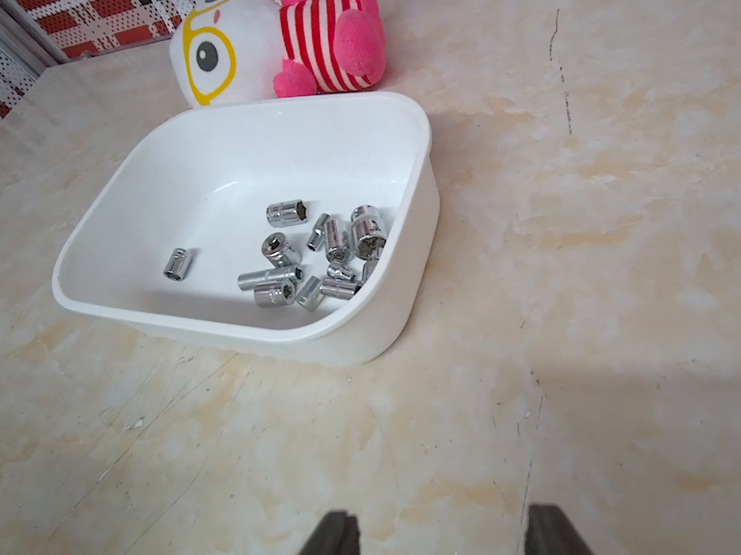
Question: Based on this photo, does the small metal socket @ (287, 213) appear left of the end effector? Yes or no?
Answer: Yes.

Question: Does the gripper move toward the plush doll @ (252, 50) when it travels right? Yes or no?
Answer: No.

